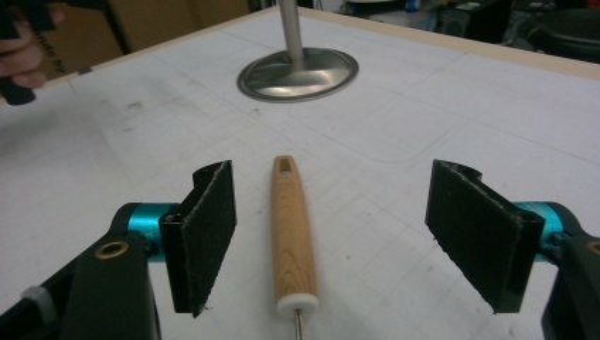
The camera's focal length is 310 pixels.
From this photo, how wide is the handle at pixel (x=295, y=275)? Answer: Close to 20 mm.
